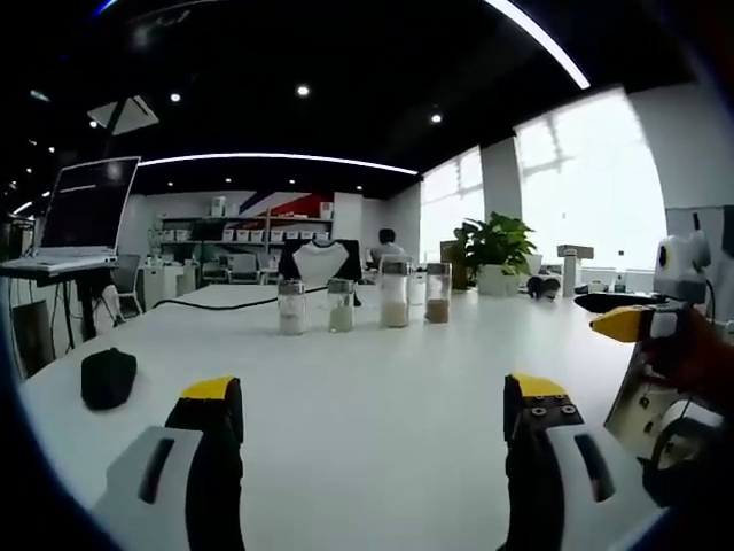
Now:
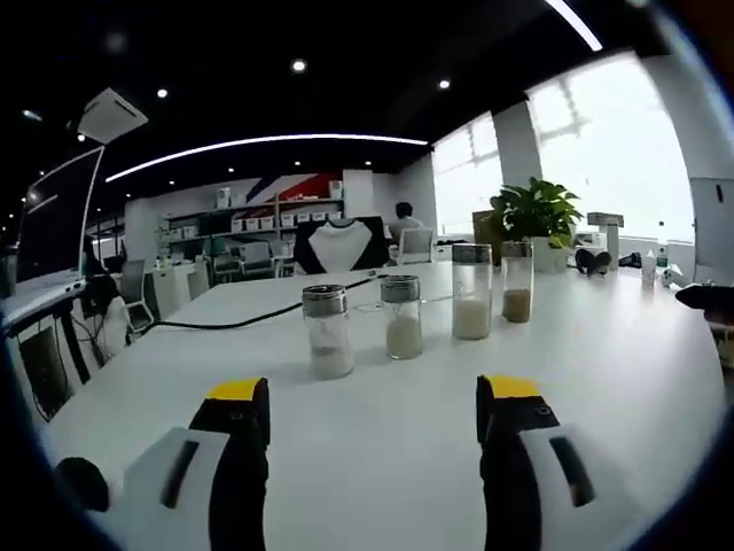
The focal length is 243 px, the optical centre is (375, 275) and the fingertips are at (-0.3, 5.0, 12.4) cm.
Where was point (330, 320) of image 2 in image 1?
[294, 299]
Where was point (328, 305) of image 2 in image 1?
[294, 289]
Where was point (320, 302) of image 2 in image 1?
[289, 286]
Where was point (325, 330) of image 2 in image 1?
[290, 305]
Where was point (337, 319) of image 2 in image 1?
[299, 299]
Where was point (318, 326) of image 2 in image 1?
[286, 303]
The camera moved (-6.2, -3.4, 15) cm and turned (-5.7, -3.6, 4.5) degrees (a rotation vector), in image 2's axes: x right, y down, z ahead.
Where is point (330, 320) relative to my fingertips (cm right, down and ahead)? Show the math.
In image 1: (294, 299)
Lens distortion: small
With the camera's turn undone = (294, 299) rotated by (5.7, 3.6, -4.5) degrees = (312, 280)
Disparity in y = 280 − 320 = -40 px
Pixels from centre = 280 − 275 = 5 px
Depth = (focal length × move down − pixels from centre × move ahead) ÷ disparity = (243 × (-3.4) − 5 × 15) ÷ (-40) = (-826.2 − 75) ÷ (-40) = -901.2 ÷ (-40) = 22.5 cm
Right of the camera = (x − centre x) × depth ÷ focal length = (330 − 375) × 22.5 ÷ 243 = -4.2 cm
Down from the camera = (y − centre y) × depth ÷ focal length = (320 − 275) × 22.5 ÷ 243 = 4.2 cm
Offset = (right, down, depth) − fingertips = (-4.2, 4.2, 22.5) − (-0.3, 5.0, 12.4) = (-3.9, -0.8, 10.1) cm
If I closed now, would that point be between the fingertips? no
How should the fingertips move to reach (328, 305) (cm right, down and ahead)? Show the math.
In image 1: (294, 289)
Lens distortion: small
With the camera's turn undone = (294, 289) rotated by (5.7, 3.6, -4.5) degrees = (311, 270)
Disparity in y = 270 − 305 = -35 px
Pixels from centre = 270 − 275 = -5 px
Depth = (focal length × move down − pixels from centre × move ahead) ÷ disparity = (243 × (-3.4) − (-5) × 15) ÷ (-35) = (-826.2 − (-75)) ÷ (-35) = -751.2 ÷ (-35) = 21.5 cm
Right of the camera ≈ -4.2 cm
Down from the camera ≈ 2.8 cm
Offset = (right, down, depth) − fingertips = (-4.2, 2.8, 21.5) − (-0.3, 5.0, 12.4) = (-3.9, -2.2, 9.1) cm
If I closed now, would that point be between the fingertips? no
